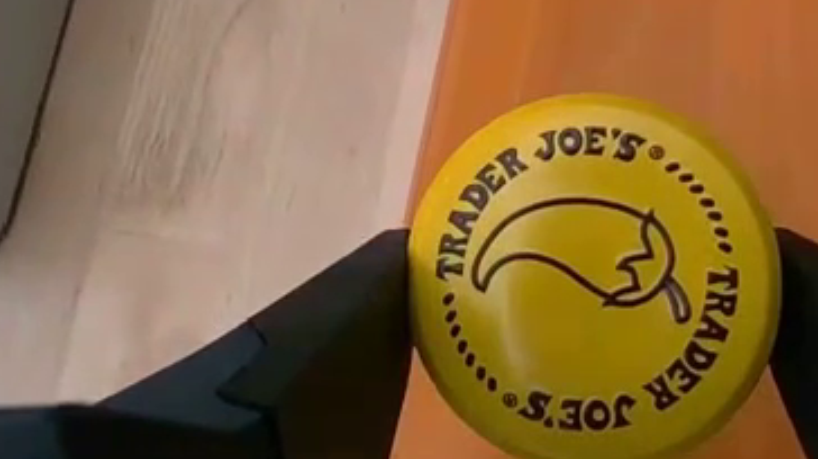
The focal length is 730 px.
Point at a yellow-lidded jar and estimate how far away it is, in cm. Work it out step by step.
Position in the image: (592, 282)
Edge pixels: (410, 283), (780, 283)
Size in the image = 780 - 410 = 370 px
Physical size: about 4.6 cm
Depth = focal length * physical size / size in the image = 730 * 4.6 / 370 = 9.1 cm
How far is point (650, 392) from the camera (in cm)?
8.7
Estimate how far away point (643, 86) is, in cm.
22.1
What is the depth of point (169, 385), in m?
0.063
